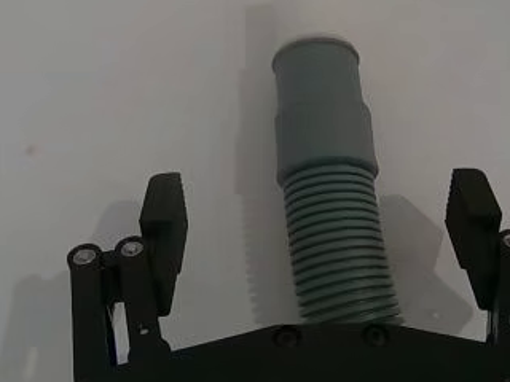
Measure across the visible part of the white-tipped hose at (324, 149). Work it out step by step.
Physical span ≈ 2.1 cm
Edges: (277, 156), (372, 142)
Span in pixels = √((372 − 277)² + (156 − 142)²) = 96 px
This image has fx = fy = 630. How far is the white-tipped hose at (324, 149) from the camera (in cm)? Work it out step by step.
Depth = focal length × physical span ÷ span in pixels = 630 × 2.1 ÷ 96 = 13.8 cm
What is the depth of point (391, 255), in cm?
14.7
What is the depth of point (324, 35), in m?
0.15
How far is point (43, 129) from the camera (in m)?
0.15
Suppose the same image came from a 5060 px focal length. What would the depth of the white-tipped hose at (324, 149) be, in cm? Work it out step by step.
Depth = focal length × physical span ÷ span in pixels = 5060 × 2.1 ÷ 96 = 110.7 cm
